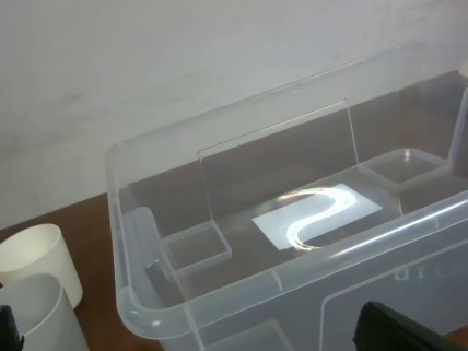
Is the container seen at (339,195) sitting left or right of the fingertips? Right
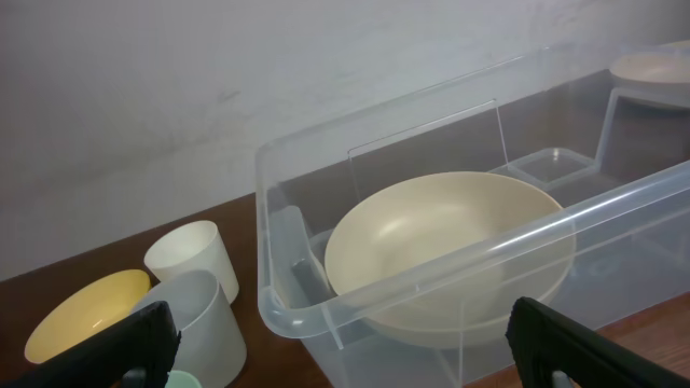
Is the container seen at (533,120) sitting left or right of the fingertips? Right
